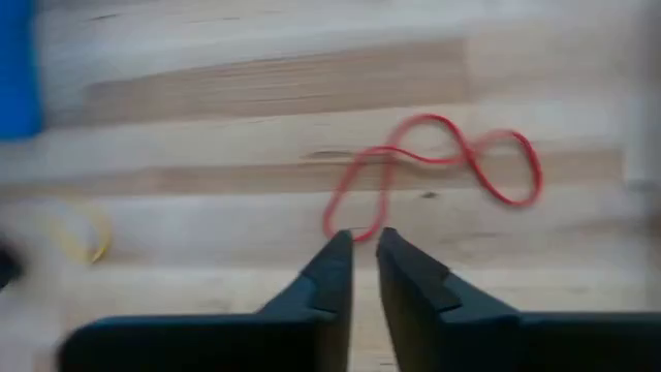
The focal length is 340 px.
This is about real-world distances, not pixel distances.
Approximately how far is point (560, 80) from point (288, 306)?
0.595ft

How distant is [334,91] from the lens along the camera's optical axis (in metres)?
0.185

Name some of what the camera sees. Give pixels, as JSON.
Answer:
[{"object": "thin red band", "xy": [439, 161]}]

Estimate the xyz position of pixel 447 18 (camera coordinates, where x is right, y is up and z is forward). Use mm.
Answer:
(58, 89, 176)

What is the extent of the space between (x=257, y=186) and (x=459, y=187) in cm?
11.1

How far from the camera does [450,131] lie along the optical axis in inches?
6.99

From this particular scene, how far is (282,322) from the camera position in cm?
3.4

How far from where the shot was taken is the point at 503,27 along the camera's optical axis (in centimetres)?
17.2

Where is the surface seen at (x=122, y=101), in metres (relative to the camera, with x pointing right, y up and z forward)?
(-0.130, 0.052, 0.202)

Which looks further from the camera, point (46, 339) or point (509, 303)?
point (46, 339)

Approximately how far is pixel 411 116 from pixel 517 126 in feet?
0.179

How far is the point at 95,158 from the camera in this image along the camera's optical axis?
20.6 centimetres

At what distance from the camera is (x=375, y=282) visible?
0.609ft

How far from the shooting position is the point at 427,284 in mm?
68

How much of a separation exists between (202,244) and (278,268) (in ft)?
0.157

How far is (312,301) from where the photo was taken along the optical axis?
0.061m

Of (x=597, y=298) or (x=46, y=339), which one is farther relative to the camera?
(x=46, y=339)
